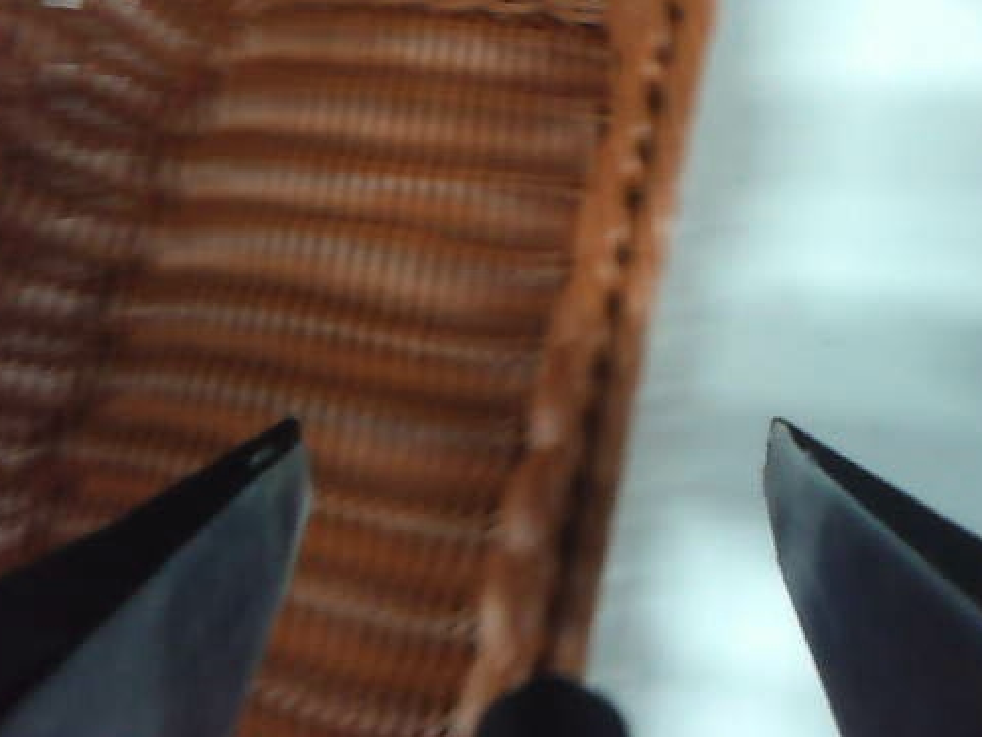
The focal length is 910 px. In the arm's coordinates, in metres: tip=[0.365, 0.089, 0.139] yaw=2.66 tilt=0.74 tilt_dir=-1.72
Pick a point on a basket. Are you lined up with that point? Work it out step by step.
Basket: pixel (315, 122)
Going straight down, the gripper lands at: (669, 527)
Gap right in the picture ~ -0.101 m
Gap up in the picture ~ 0.118 m
Picture right, in the arm's axes = (cos(yaw), sin(yaw)) = (cos(2.66), sin(2.66)) = (-0.886, 0.463)
Picture up, in the arm's axes = (-sin(yaw), cos(yaw)) = (-0.463, -0.886)
Move = gap right * picture right + gap up * picture up = -0.101 * (-0.886, 0.463) + 0.118 * (-0.463, -0.886) = (0.035, -0.151) m
Target = tip + move = (0.365, 0.089) + (0.035, -0.151) = (0.400, -0.062) m
Length of the move = sqrt(0.035**2 + (-0.151)**2) = 0.155 m
Lined up (within 0.02 m)? 0.155 >= 0.02, so no
